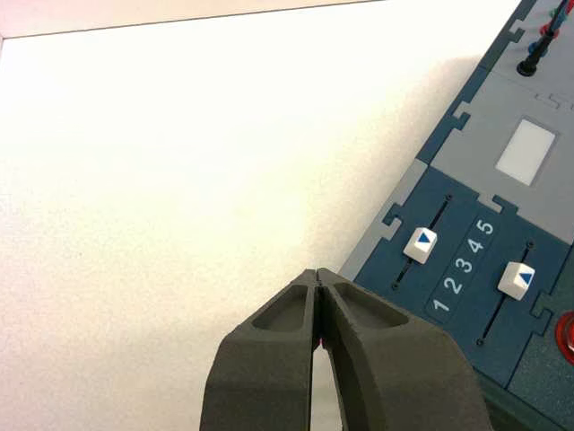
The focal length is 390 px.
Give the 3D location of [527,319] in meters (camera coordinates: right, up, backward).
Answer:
(0.141, -0.061, -0.224)

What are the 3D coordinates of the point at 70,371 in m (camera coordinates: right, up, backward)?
(-0.135, -0.097, -0.242)

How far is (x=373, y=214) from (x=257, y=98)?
0.133 metres

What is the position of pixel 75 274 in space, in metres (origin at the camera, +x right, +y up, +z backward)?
(-0.144, -0.040, -0.266)

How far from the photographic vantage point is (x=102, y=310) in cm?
25.6

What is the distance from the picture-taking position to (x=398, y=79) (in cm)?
31.9

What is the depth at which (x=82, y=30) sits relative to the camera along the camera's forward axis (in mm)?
352

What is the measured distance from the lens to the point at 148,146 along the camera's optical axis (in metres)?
0.303

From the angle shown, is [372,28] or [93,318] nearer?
[93,318]

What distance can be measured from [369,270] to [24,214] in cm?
25.0

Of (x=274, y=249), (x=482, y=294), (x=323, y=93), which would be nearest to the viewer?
(x=482, y=294)

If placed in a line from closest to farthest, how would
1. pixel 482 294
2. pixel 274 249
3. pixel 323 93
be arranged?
pixel 482 294
pixel 274 249
pixel 323 93

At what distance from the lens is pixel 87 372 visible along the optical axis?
0.241 m

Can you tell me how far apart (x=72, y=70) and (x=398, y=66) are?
0.279 metres

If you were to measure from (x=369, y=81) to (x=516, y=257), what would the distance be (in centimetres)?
17.6

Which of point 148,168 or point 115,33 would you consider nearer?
point 148,168

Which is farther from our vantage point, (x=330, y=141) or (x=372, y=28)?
(x=372, y=28)

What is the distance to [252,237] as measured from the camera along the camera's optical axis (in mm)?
272

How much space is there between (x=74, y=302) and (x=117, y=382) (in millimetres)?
61

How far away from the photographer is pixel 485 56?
29.9cm

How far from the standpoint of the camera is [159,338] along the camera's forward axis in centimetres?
24.8

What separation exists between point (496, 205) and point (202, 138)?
216 mm

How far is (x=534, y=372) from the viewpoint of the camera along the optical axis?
21.4 cm
